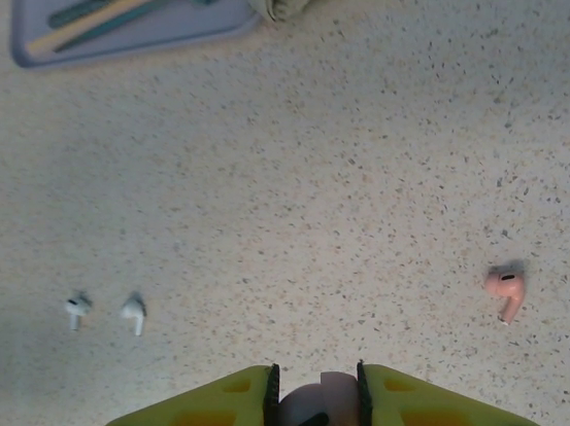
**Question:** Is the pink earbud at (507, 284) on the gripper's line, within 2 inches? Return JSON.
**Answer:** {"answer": false}

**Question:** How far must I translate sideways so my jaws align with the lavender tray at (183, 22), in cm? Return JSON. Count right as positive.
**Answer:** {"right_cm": -11.2}

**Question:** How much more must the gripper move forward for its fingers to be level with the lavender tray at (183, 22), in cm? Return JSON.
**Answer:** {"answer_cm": 32.1}

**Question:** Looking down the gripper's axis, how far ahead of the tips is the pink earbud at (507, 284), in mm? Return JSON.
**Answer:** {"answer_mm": 132}

